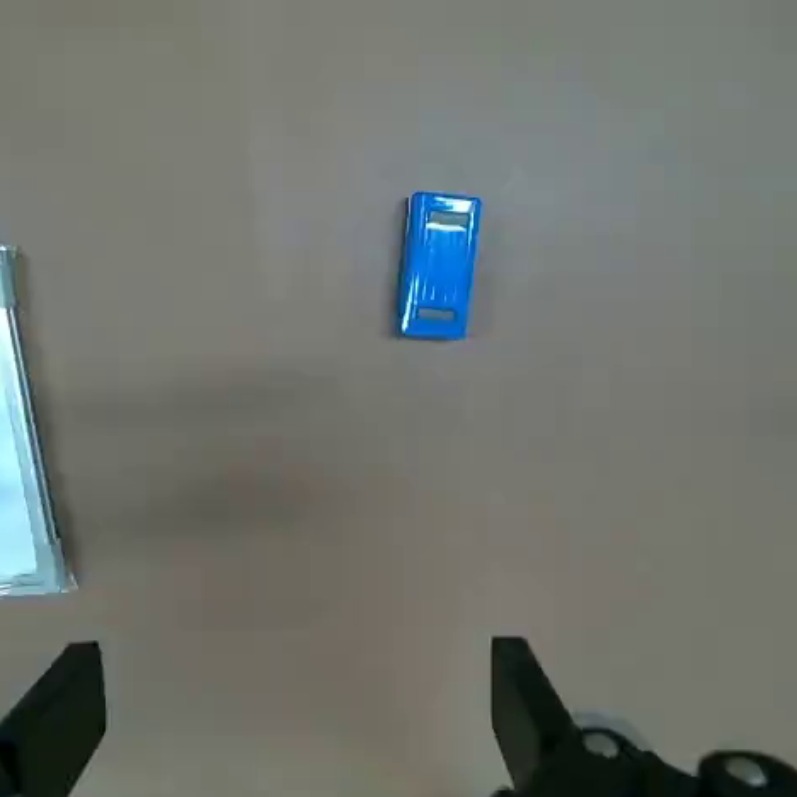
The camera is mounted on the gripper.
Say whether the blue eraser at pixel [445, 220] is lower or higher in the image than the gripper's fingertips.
higher

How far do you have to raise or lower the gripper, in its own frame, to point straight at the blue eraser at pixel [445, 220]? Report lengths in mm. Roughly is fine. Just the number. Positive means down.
-158

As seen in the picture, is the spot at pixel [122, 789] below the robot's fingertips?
yes

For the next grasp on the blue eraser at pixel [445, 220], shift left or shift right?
right

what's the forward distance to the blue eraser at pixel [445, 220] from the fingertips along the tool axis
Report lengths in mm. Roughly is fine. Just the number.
363

